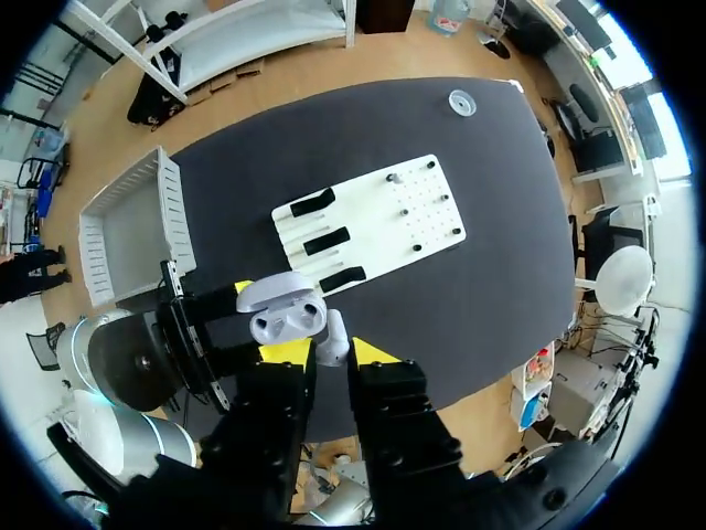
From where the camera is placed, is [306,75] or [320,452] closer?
[306,75]

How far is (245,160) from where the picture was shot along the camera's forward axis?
1.181 ft

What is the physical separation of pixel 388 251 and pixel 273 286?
0.868ft

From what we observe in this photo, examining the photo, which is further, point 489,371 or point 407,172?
point 489,371

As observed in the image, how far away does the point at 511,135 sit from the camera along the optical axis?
0.36 meters

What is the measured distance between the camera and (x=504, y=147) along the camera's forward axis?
1.187 feet

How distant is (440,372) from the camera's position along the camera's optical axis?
385 mm

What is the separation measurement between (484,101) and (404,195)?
33.0 centimetres

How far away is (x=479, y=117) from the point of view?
1.173 feet

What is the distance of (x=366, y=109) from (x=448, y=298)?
0.37 metres

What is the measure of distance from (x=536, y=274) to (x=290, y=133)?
57.9 cm

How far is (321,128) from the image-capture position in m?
0.36

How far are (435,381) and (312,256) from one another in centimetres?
33.7

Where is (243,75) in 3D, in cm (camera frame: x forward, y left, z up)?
(105.3, 61.3, 116.1)

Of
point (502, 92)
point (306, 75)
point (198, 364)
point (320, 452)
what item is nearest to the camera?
point (198, 364)

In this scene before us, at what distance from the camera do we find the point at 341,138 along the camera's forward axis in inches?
14.15

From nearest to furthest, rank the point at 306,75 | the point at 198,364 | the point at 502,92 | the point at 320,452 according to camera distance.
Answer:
the point at 198,364
the point at 502,92
the point at 306,75
the point at 320,452

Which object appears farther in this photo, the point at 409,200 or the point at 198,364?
the point at 409,200

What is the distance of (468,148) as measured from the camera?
1.187ft

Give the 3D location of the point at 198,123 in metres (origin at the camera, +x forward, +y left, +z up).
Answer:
(1.076, 0.881, 0.839)

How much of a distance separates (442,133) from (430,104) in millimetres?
67

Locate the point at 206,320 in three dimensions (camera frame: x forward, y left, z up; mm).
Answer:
(155, 102, -49)

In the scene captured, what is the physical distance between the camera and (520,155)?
0.36 m
